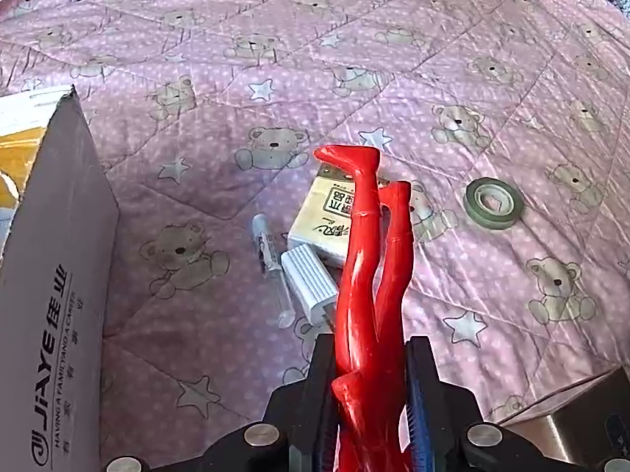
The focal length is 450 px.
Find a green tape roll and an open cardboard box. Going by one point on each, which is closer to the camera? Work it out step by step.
Green tape roll: at (493, 199), depth ≈ 37.3 cm
Open cardboard box: at (41, 292), depth ≈ 17.7 cm
Compare the depths: 17.7 < 37.3
Closer: open cardboard box
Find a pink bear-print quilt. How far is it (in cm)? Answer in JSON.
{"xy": [592, 145], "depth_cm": 44.4}
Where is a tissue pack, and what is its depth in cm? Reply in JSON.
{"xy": [331, 215], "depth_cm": 30.9}
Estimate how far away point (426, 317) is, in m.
0.298
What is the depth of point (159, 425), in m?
0.229
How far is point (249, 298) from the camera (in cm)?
29.0
